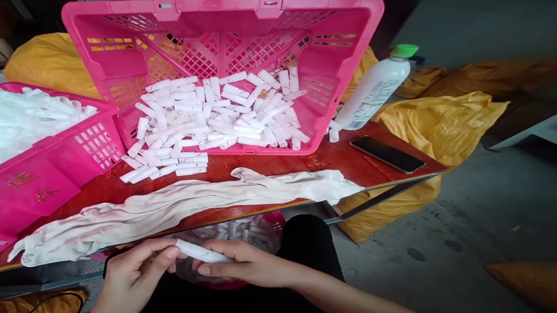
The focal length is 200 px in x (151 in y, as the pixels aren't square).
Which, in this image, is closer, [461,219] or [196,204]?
[196,204]

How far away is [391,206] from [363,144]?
0.460 metres

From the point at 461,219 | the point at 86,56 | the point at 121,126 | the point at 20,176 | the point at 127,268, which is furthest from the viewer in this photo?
the point at 461,219

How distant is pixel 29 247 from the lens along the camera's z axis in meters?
0.221

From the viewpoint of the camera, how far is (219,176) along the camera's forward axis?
456 millimetres

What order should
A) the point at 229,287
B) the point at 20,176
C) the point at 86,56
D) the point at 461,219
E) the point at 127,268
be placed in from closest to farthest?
the point at 127,268 < the point at 20,176 < the point at 86,56 < the point at 229,287 < the point at 461,219

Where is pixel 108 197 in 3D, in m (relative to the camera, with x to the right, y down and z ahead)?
(-0.359, 0.113, 0.342)

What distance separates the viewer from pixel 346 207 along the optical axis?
1032 millimetres

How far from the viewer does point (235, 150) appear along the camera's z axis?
1.701 ft

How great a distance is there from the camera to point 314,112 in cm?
51.8

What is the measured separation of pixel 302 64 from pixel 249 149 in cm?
30.1

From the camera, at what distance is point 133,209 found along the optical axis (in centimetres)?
30.9

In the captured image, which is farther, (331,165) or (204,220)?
(331,165)

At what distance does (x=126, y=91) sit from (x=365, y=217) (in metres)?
1.128

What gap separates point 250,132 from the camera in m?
0.514

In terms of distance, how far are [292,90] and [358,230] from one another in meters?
0.973

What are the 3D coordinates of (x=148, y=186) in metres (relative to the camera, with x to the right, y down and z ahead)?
(-0.288, 0.087, 0.390)

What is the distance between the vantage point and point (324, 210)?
1.180 metres

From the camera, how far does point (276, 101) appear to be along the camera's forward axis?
582mm

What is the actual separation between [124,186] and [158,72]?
0.394m

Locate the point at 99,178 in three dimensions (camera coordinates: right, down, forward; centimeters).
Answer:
(-41.2, 6.4, 37.2)

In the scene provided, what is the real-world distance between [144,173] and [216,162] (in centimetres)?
17.8

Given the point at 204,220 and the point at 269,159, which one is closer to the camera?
the point at 204,220
